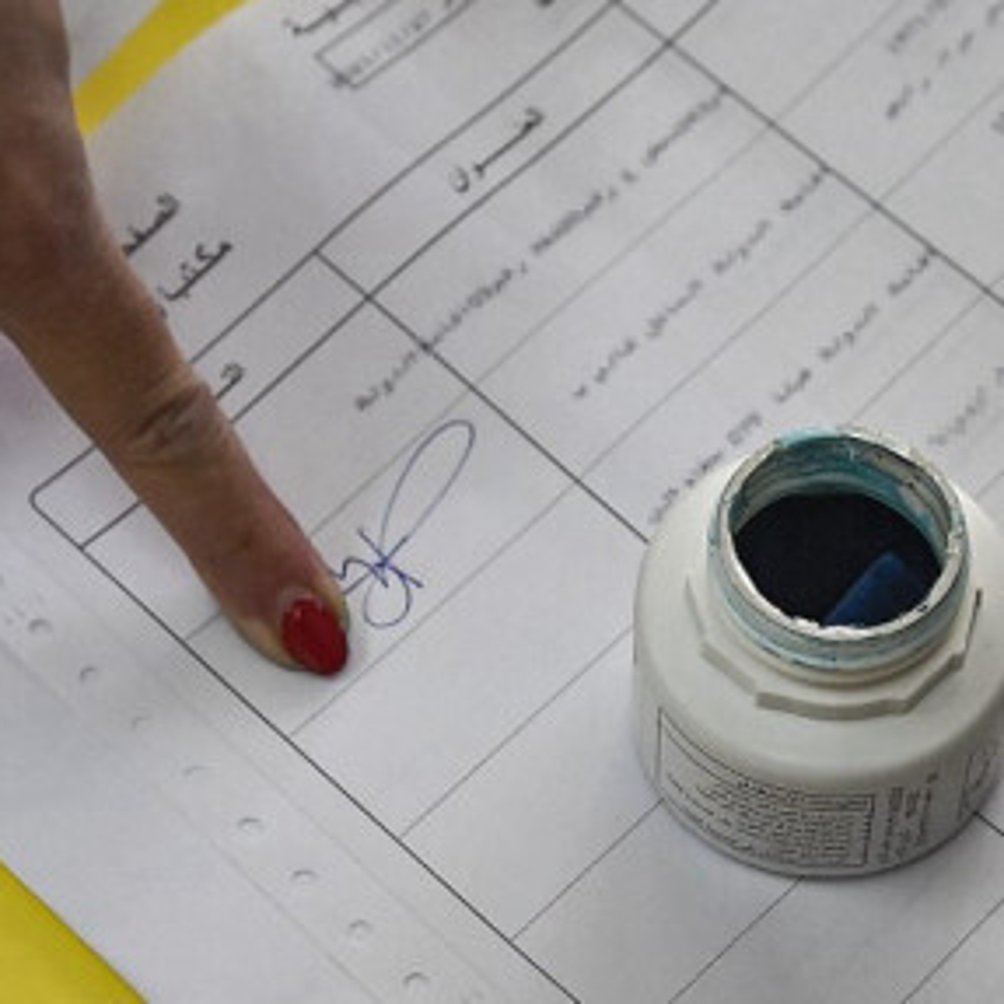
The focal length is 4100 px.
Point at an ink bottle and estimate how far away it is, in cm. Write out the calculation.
Location: (827, 655)
Edges: (806, 876), (844, 432)
Size in pixels = sqrt((844 - 806)^2 + (876 - 432)^2) = 446 px
True size ≈ 6.5 cm
Distance = focal length * true size / size in pixels = 4100 * 6.5 / 446 = 59.8 cm
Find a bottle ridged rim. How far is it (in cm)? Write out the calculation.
Location: (841, 477)
Edges: (778, 439), (904, 666)
Size in pixels = sqrt((904 - 778)^2 + (666 - 439)^2) = 260 px
True size ≈ 3.7 cm
Distance = focal length * true size / size in pixels = 4100 * 3.7 / 260 = 58.3 cm
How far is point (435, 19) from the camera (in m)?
0.701
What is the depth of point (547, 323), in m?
0.674
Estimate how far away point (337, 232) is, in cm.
68.3
